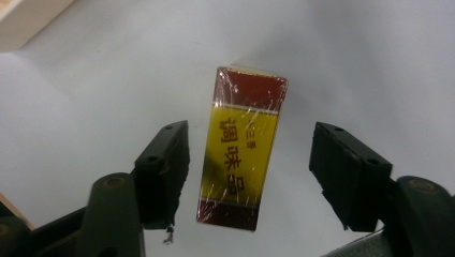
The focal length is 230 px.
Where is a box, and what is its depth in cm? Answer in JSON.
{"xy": [240, 161], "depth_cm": 8.4}
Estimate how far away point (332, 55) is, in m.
0.19
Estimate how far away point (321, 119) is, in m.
0.20
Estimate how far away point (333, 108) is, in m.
0.20
